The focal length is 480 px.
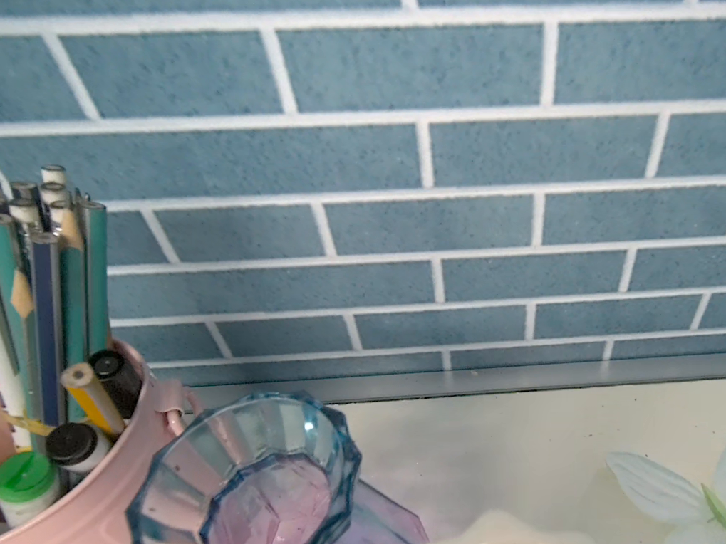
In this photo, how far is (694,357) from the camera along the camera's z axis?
0.32 m

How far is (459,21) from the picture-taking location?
0.22 m

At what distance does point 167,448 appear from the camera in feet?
0.52

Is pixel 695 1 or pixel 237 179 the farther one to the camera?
pixel 237 179

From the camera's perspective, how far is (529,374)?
34.7cm

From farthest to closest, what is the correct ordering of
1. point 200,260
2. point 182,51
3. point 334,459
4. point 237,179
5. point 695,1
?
point 200,260, point 237,179, point 182,51, point 695,1, point 334,459

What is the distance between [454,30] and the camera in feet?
0.73

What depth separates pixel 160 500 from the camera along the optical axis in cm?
14.8

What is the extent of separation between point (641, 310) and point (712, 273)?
5.3 centimetres

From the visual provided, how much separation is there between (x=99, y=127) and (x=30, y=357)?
0.377 ft

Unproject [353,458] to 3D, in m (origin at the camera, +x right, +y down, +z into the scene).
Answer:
(-0.002, 0.051, 0.142)

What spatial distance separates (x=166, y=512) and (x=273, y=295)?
0.20 meters

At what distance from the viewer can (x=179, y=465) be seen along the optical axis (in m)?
0.16

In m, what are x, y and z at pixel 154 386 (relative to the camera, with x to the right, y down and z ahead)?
(-0.084, 0.047, 0.232)

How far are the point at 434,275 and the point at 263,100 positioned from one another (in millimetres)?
132

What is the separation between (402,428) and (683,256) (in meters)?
0.22

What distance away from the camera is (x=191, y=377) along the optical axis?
1.308ft

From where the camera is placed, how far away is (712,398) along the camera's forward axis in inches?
11.19

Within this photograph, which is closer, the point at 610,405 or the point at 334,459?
the point at 334,459

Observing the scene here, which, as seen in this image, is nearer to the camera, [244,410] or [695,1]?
[244,410]

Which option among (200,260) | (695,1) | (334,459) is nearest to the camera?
(334,459)

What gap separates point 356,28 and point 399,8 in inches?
0.83

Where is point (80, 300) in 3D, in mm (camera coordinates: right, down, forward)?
(-100, 11, 212)
